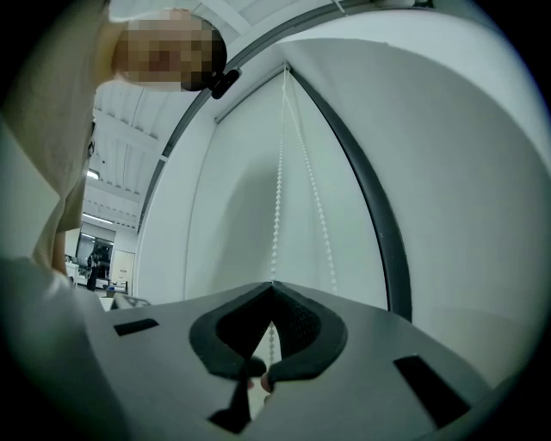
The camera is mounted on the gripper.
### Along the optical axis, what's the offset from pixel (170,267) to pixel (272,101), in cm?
7.6 cm

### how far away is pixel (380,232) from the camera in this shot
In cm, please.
19.1 cm

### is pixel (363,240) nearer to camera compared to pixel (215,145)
yes

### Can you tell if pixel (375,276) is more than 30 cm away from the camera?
no

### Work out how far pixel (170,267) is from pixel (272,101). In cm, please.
98.6 cm

